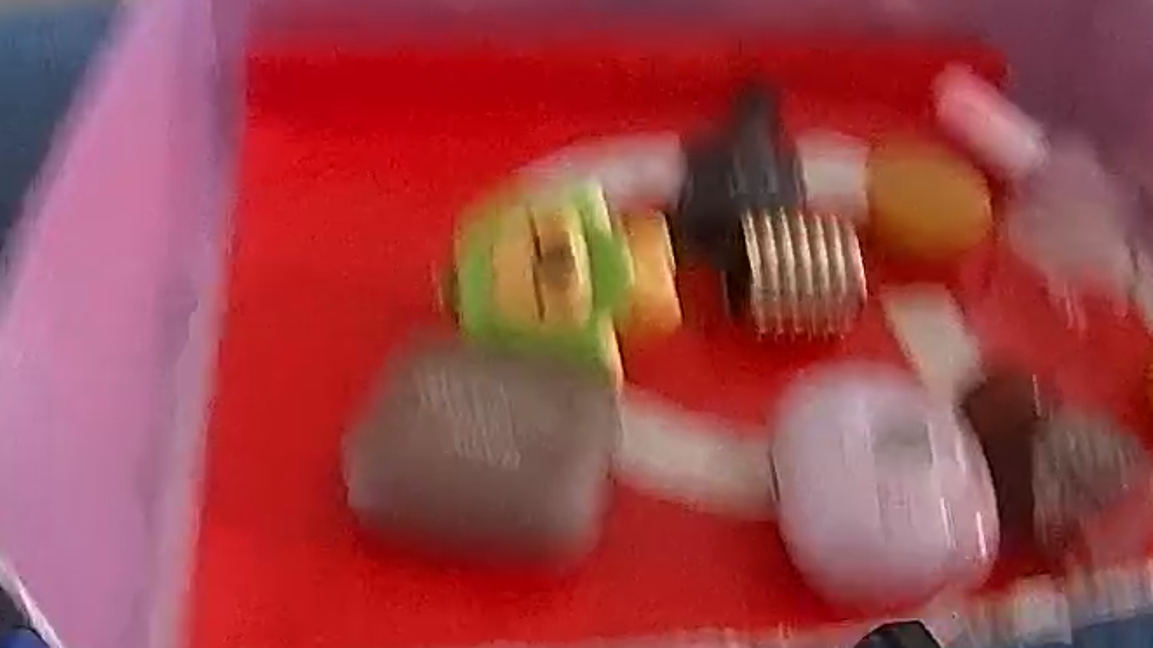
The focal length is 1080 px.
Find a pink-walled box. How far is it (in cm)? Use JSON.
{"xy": [79, 408], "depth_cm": 17.8}
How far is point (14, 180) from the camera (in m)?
0.305
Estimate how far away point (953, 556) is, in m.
0.178
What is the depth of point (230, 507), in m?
0.210
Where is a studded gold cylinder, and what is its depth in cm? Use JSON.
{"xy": [795, 274], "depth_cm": 24.3}
